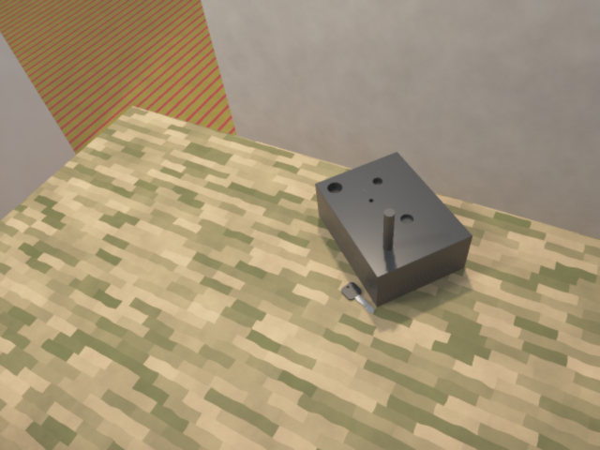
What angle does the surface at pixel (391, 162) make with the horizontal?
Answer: 0°.
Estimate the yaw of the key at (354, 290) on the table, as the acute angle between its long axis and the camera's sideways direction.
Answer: 53°.
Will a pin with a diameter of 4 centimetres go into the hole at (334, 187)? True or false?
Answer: False.
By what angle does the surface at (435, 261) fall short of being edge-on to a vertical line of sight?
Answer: 0°.
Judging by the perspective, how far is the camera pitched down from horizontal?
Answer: 49°.
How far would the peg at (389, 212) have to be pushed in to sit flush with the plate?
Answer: 6 centimetres.
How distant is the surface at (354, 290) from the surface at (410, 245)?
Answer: 10 centimetres.
